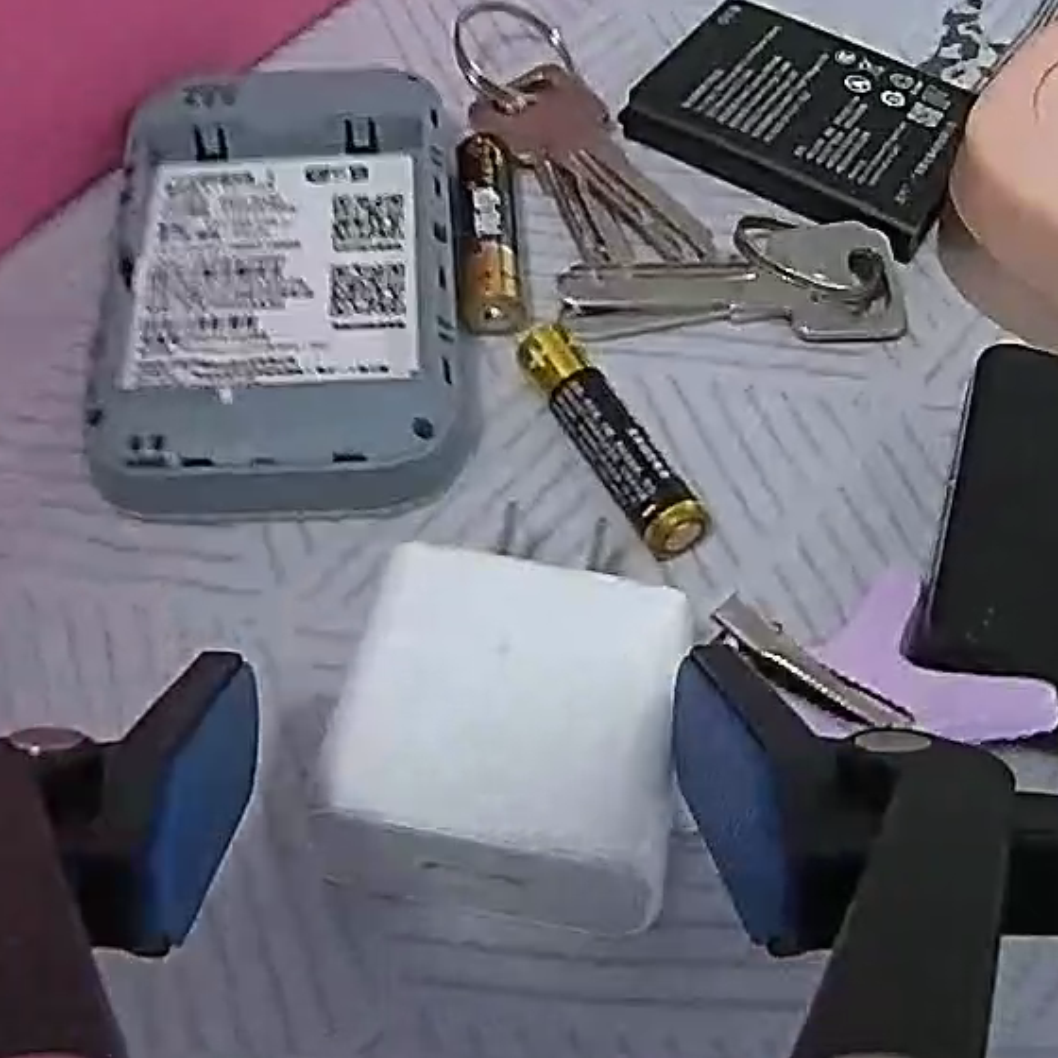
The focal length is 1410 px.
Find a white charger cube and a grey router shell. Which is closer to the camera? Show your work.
White charger cube: at (505, 739), depth ≈ 16.2 cm
Grey router shell: at (269, 305), depth ≈ 23.8 cm
Compare the depths: 16.2 < 23.8
Answer: white charger cube
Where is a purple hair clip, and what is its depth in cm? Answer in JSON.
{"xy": [992, 703], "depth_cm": 17.0}
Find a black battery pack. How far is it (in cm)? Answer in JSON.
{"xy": [796, 110], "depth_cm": 26.8}
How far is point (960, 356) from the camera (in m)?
0.233
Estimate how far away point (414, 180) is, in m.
0.256
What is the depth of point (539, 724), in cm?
16.3
